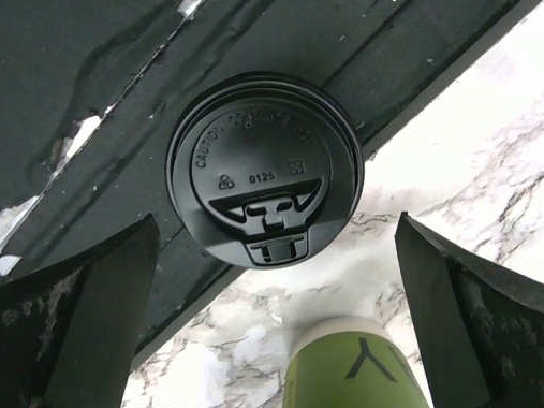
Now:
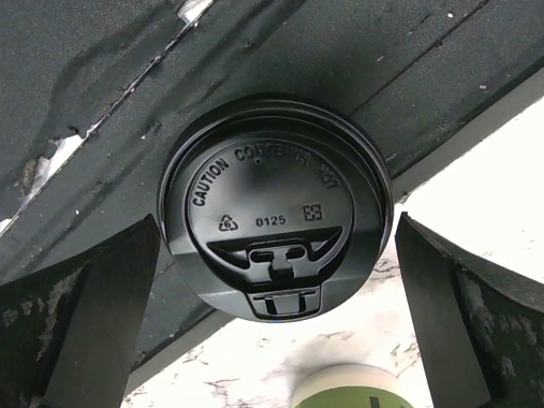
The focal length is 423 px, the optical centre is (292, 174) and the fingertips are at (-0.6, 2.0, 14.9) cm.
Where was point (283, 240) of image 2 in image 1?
[274, 194]
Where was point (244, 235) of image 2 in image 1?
[240, 192]
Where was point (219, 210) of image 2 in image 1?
[218, 171]
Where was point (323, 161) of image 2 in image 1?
[301, 121]
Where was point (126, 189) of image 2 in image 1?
[137, 163]
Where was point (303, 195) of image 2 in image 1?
[287, 153]
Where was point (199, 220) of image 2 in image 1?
[201, 181]
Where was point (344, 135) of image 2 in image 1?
[318, 101]
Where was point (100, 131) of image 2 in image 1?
[114, 113]
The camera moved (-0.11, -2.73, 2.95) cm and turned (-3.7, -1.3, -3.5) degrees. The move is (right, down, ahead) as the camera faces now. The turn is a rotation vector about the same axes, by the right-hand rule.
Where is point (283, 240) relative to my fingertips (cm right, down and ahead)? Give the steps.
Match in image 1: (274, 194)
Lens distortion: small
With the camera's turn undone = (274, 194) rotated by (3.7, 1.3, 3.5) degrees = (283, 166)
Disparity in y = 166 - 240 = -74 px
Pixels from centre = 166 - 174 = -8 px
Depth = (focal length × move down - pixels from centre × move ahead) / disparity = (423 × (-2.73) - (-8) × 2.95) / (-74) = (-1154.79 - (-23.6)) / (-74) = -1131.19 / (-74) = 15.3 cm
Right of the camera = (x - centre x) × depth / focal length = (283 - 292) × 15.3 / 423 = -0.3 cm
Down from the camera = (y - centre y) × depth / focal length = (240 - 174) × 15.3 / 423 = 2.4 cm
From the fingertips = (right, down, depth) - fingertips = (-0.3, 2.4, 15.3) - (-0.6, 2.0, 14.9) = (0.3, 0.4, 0.4) cm
Between the fingers? yes
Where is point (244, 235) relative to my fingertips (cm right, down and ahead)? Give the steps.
Match in image 1: (240, 192)
Lens distortion: small
With the camera's turn undone = (240, 192) rotated by (3.7, 1.3, 3.5) degrees = (250, 162)
Disparity in y = 162 - 235 = -73 px
Pixels from centre = 162 - 174 = -12 px
Depth = (focal length × move down - pixels from centre × move ahead) / disparity = (423 × (-2.73) - (-12) × 2.95) / (-73) = (-1154.79 - (-35.4)) / (-73) = -1119.39 / (-73) = 15.3 cm
Right of the camera = (x - centre x) × depth / focal length = (244 - 292) × 15.3 / 423 = -1.7 cm
Down from the camera = (y - centre y) × depth / focal length = (235 - 174) × 15.3 / 423 = 2.2 cm
From the fingertips = (right, down, depth) - fingertips = (-1.7, 2.2, 15.3) - (-0.6, 2.0, 14.9) = (-1.1, 0.2, 0.4) cm
Between the fingers? yes
